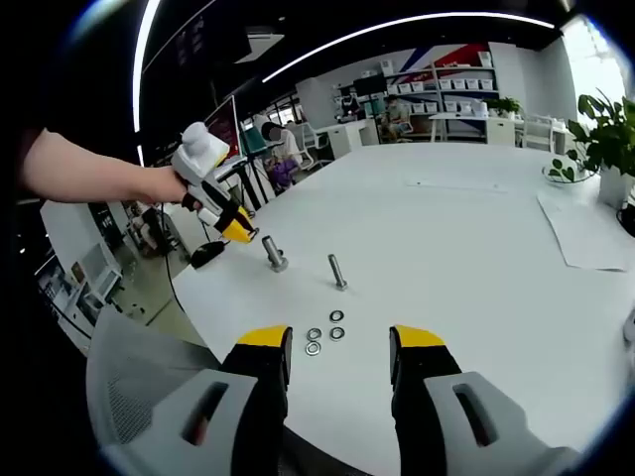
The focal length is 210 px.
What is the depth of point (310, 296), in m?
0.306
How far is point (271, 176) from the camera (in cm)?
235.7
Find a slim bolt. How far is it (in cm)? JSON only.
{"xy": [336, 272], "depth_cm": 28.6}
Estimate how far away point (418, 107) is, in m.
4.089
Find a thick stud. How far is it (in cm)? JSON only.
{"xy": [273, 253], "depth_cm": 36.3}
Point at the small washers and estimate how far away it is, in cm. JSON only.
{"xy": [314, 334], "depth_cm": 24.6}
